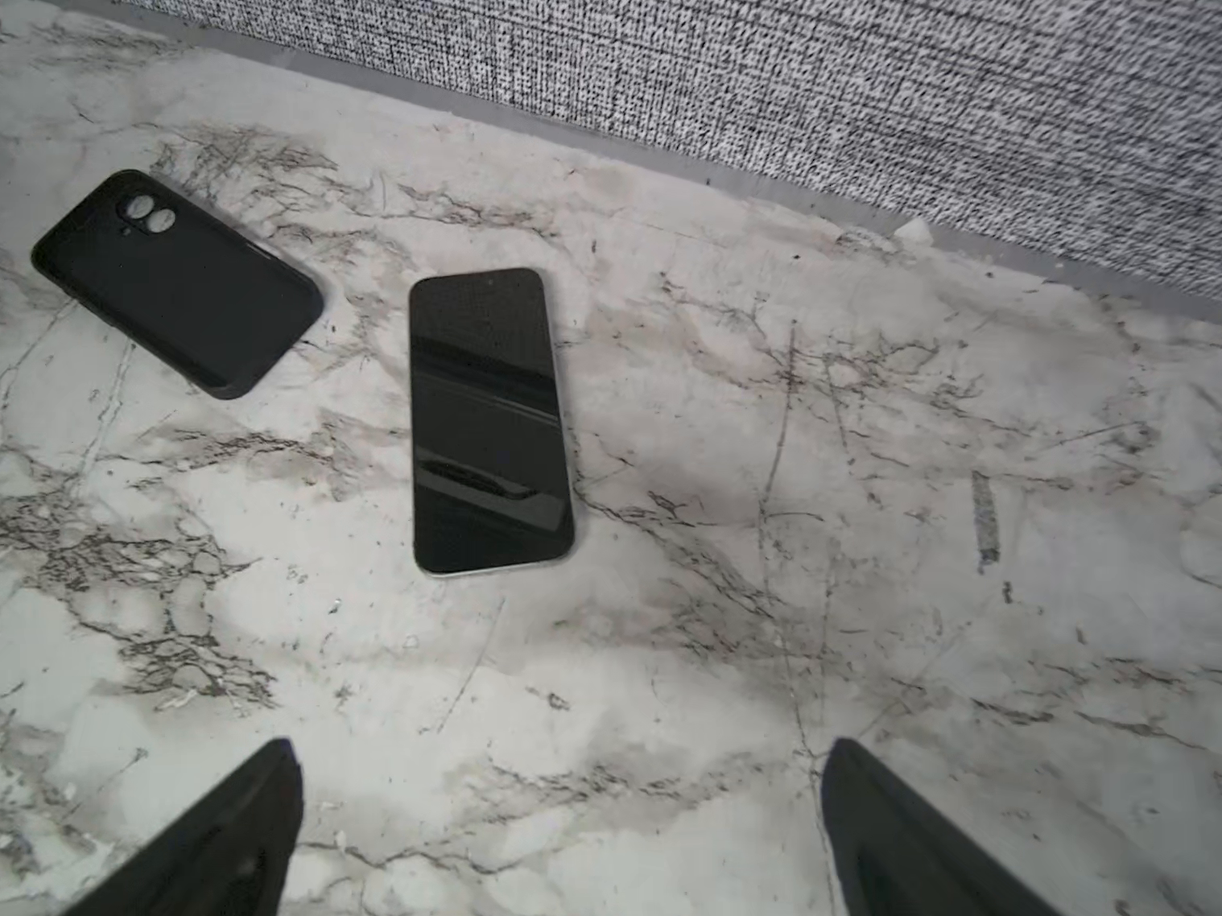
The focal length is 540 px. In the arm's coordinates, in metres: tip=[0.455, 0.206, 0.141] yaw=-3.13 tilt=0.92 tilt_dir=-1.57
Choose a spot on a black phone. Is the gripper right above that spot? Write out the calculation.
Black phone: at (144, 256)
Spot straight below the gripper: (555, 757)
Gap right in the picture ≈ -0.224 m
Gap up in the picture ≈ 0.230 m
Picture right, in the arm's axes = (cos(yaw), sin(yaw)) = (cos(-3.13), sin(-3.13)) = (-1.000, -0.012)
Picture up, in the arm's axes = (-sin(yaw), cos(yaw)) = (0.012, -1.000)
Move = gap right · picture right + gap up · picture up = -0.224 · (-1.000, -0.012) + 0.230 · (0.012, -1.000) = (0.227, -0.227) m
Target = tip + move = (0.455, 0.206) + (0.227, -0.227) = (0.682, -0.021) m
Length of the move = √(0.227² + (-0.227)²) = 0.321 m
Lined up (within 0.02 m)? 0.321 ≥ 0.02, so no
